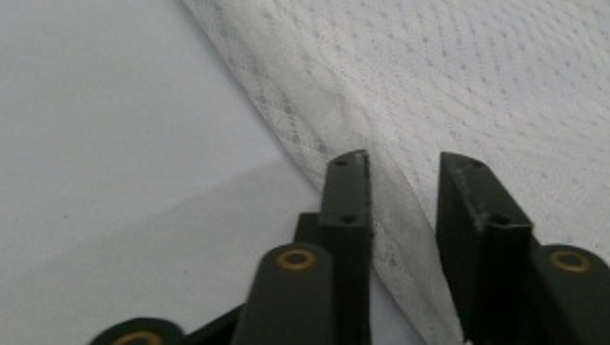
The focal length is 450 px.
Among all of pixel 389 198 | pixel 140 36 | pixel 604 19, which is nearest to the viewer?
pixel 389 198

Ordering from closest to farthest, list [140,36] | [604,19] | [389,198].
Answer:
[389,198]
[140,36]
[604,19]

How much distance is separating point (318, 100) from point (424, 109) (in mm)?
36

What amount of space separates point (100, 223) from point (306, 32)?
0.07m

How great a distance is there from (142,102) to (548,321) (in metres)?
0.10

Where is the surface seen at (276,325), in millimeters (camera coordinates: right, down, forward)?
(-3, 19, 57)

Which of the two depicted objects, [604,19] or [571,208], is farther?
[604,19]

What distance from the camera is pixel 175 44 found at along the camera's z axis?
124 mm

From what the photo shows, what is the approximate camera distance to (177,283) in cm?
10.1

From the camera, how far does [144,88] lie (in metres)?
0.12

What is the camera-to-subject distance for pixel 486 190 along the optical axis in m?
0.08

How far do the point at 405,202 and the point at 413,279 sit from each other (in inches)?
0.66

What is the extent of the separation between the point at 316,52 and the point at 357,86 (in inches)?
0.59

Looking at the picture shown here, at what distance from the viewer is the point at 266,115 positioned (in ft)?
0.39

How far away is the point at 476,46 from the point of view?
0.457 feet

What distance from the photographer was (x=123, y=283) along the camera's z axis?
0.10m

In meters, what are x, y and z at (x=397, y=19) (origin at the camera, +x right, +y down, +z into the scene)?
(0.029, -0.047, 0.138)

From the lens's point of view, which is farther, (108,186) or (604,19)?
(604,19)

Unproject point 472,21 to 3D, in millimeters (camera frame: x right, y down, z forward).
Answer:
(55, -49, 143)

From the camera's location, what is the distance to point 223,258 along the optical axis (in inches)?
4.09

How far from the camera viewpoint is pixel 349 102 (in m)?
0.11

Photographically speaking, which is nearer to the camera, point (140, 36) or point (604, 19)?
point (140, 36)

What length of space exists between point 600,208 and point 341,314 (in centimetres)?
8.1
